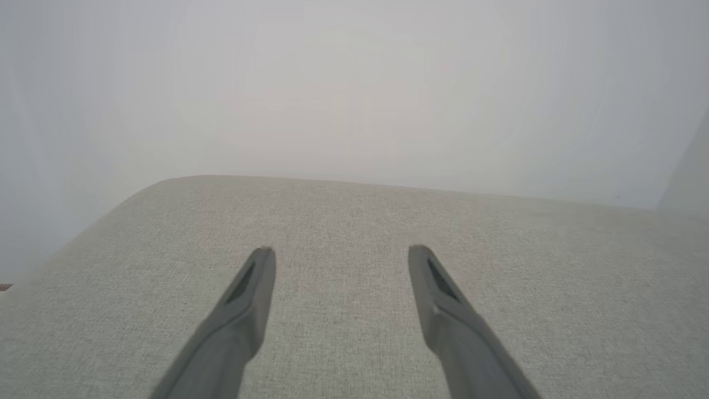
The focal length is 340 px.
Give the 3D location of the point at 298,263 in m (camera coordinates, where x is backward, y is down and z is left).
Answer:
(-0.319, 0.062, 0.054)

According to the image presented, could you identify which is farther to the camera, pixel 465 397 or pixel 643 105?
pixel 643 105

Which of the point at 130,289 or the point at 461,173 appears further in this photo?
the point at 461,173

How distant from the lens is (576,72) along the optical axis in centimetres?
63.5

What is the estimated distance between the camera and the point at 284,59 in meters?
0.63

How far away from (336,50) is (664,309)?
59.0 centimetres

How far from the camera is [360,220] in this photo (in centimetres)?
40.1

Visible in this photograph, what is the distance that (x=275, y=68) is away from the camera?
25.23 inches

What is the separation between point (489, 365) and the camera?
0.212ft

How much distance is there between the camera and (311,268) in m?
0.31

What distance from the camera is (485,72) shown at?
0.64 metres

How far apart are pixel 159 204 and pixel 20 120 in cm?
54.0

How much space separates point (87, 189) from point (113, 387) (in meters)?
0.73

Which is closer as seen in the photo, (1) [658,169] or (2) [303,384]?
(2) [303,384]

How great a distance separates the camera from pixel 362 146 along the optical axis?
2.304 feet

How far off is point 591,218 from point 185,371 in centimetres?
52.7

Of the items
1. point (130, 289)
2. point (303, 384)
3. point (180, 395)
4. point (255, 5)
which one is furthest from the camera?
point (255, 5)

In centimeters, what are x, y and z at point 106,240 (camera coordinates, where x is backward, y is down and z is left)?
(-35.9, 4.5, 27.7)

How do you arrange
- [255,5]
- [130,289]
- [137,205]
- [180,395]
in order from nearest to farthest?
[180,395] < [130,289] < [137,205] < [255,5]

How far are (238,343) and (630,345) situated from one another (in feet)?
1.04

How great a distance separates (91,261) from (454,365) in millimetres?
385

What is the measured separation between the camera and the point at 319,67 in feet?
2.10

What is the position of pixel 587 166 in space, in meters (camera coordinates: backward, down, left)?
(-0.713, -0.069, -0.494)
